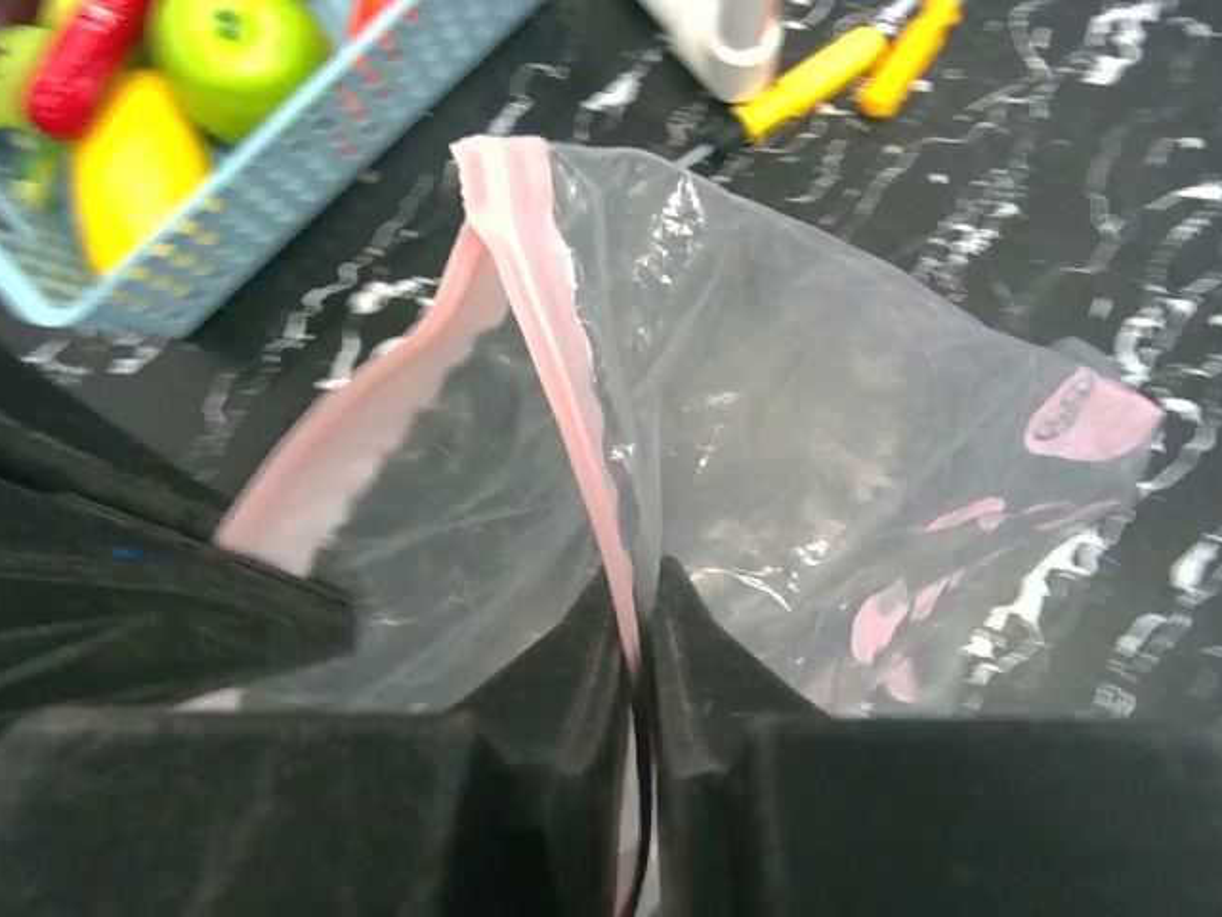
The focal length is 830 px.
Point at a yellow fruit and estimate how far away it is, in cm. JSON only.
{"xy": [134, 163], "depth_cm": 37.7}
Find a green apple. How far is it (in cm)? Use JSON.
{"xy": [235, 42], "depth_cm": 35.8}
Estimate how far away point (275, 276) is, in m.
0.43
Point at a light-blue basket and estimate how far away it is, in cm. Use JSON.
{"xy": [316, 144], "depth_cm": 37.2}
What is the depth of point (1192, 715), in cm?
39.4
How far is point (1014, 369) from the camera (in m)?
0.40
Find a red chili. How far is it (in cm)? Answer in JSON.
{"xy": [86, 58], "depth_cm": 35.9}
